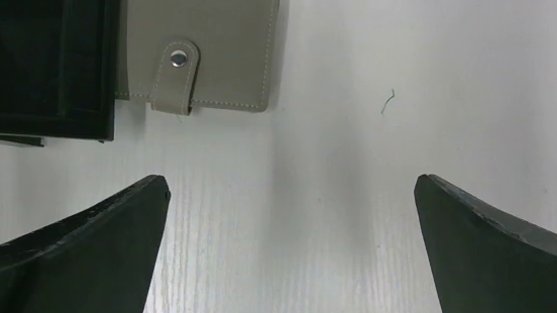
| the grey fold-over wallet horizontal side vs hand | left |
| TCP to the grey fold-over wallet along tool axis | 12 centimetres |
